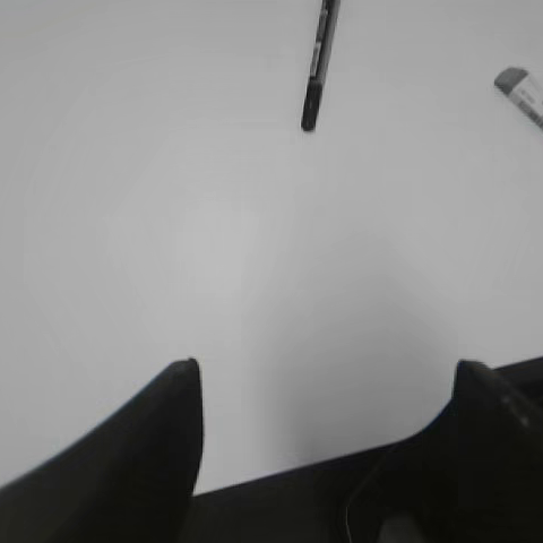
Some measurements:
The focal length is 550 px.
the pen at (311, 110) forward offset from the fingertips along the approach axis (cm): 24
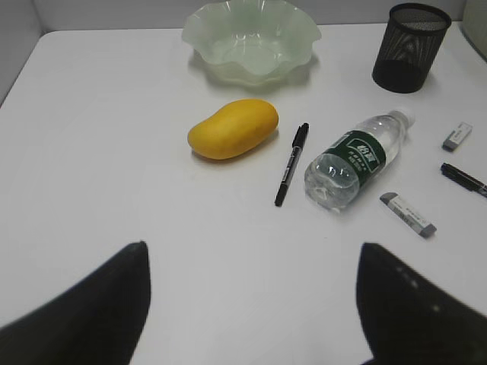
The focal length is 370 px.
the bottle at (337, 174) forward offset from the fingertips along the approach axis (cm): 27
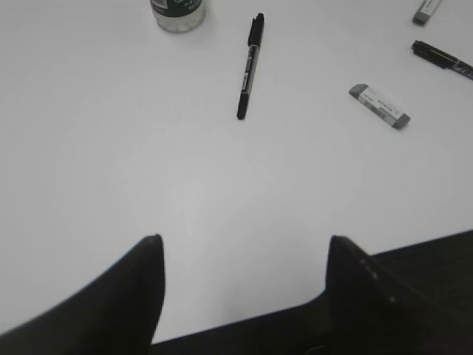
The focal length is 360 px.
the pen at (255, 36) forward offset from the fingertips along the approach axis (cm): 33
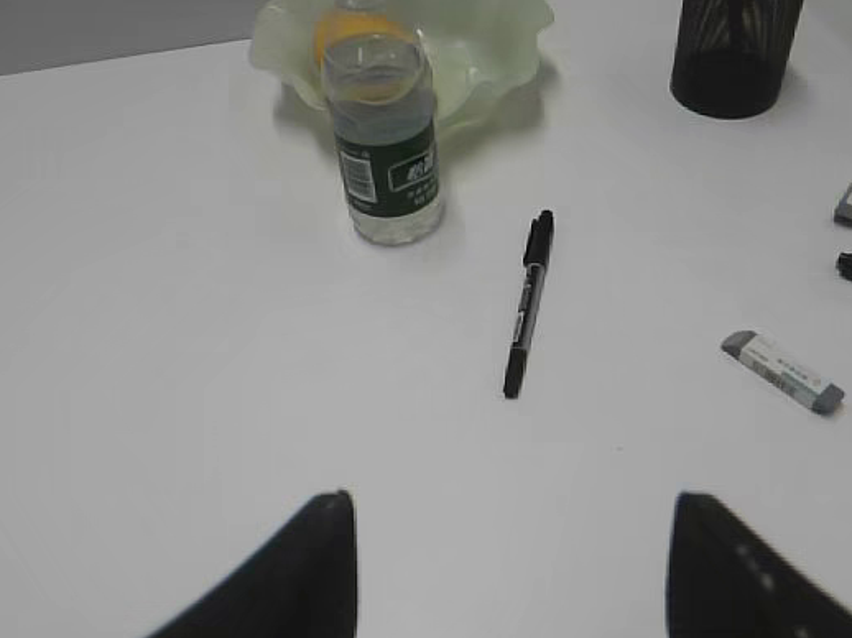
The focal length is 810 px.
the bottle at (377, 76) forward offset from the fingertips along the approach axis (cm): 35
